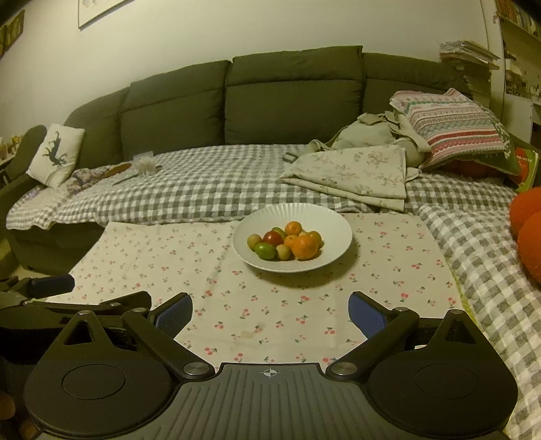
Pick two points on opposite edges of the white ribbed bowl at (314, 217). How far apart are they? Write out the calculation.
True span ≈ 21.0 cm
Edges: (232, 237), (351, 237)
Span in the image = 351 - 232 = 119 px
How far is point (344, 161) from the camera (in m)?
0.66
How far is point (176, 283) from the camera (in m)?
0.42
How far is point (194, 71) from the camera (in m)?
0.98
